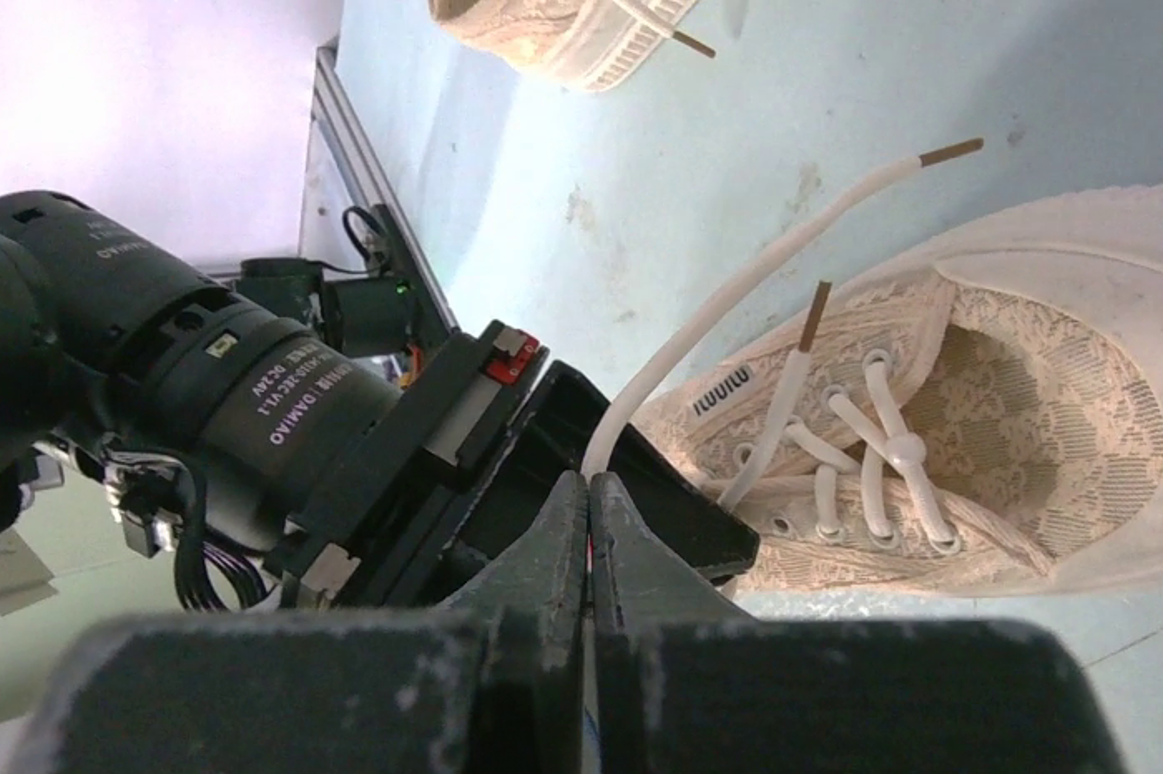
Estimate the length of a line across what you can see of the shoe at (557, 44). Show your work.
True span ≈ 8.1 cm
Opposite edges: (466, 44), (658, 44)
Span in the image = 658 - 466 = 192 px
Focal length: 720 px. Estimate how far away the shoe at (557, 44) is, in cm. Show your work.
Depth = focal length · true span / span in the image = 720 · 8.1 / 192 = 30.4 cm
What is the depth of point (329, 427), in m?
0.159
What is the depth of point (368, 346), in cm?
54.6
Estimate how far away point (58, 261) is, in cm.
15.7
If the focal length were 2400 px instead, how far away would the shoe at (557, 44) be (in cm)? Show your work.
Depth = focal length · true span / span in the image = 2400 · 8.1 / 192 = 101.2 cm
